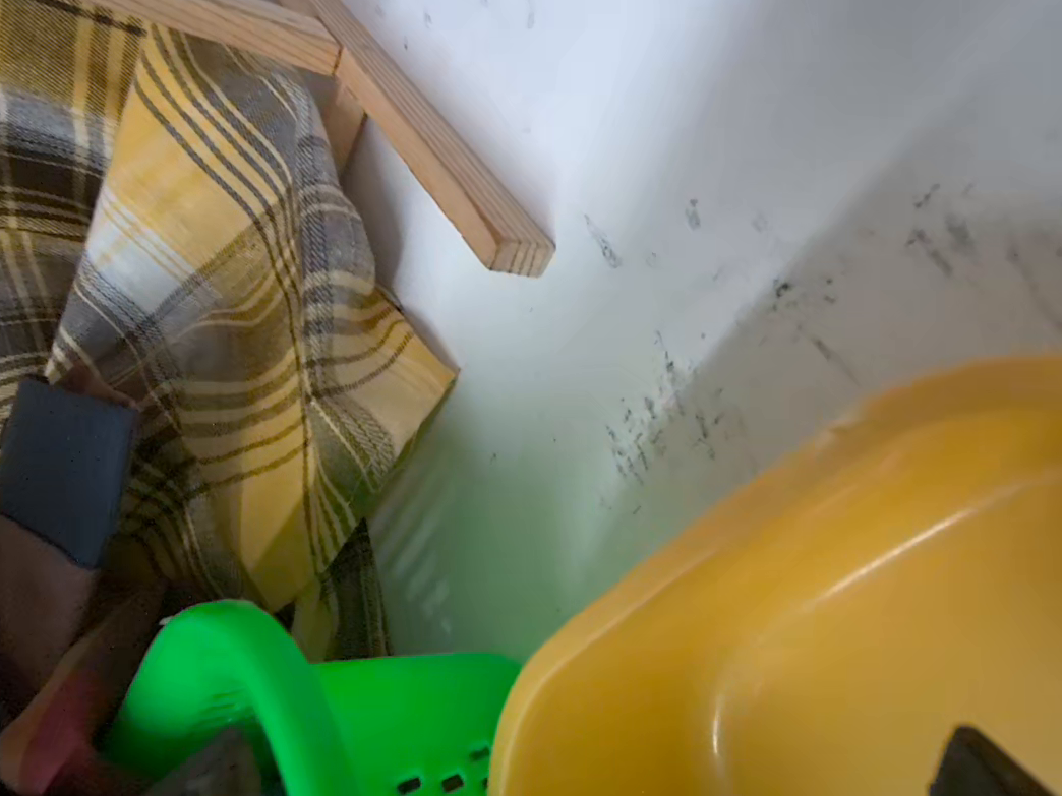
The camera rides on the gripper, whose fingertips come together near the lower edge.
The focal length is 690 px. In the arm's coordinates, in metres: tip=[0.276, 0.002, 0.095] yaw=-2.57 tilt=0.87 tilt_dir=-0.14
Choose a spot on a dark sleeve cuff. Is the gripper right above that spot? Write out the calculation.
Dark sleeve cuff: pixel (68, 436)
Where the gripper would land: (840, 629)
Gap right in the image ~ -0.236 m
Gap up in the image ~ 0.036 m
Image right, in the arm's axes = (cos(yaw), sin(yaw)) = (cos(-2.57), sin(-2.57)) = (-0.841, -0.541)
Image up, in the arm's axes = (-sin(yaw), cos(yaw)) = (0.541, -0.841)
Move = gap right * image right + gap up * image up = -0.236 * (-0.841, -0.541) + 0.036 * (0.541, -0.841) = (0.218, 0.097) m
Goal = tip + move = (0.276, 0.002) + (0.218, 0.097) = (0.494, 0.099) m
Length of the move = sqrt(0.218**2 + 0.097**2) = 0.239 m
Lined up (within 0.02 m)? 0.239 >= 0.02, so no
